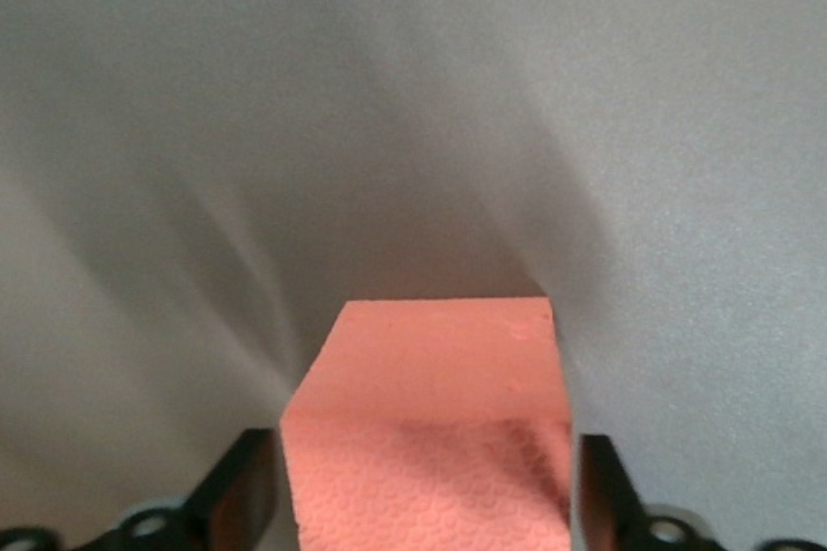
Operator: Up or down in my own frame, to aim at the orange block @ (426, 418)?
Robot: up
Operator: please estimate depth for the orange block @ (426, 418)
(Unit: centimetres)
Robot: ~12.4 cm
